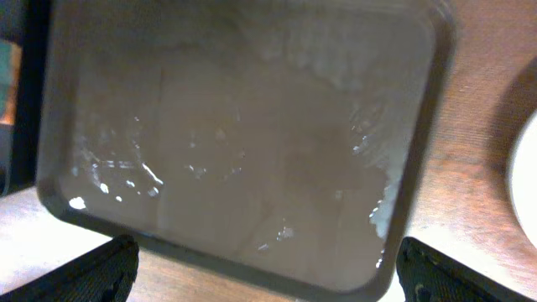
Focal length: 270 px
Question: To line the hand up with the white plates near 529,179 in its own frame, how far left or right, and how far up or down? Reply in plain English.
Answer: In the tool frame, pointing the fingers straight at the white plates near 529,179 calls for a shift of 220 mm right and 46 mm down.

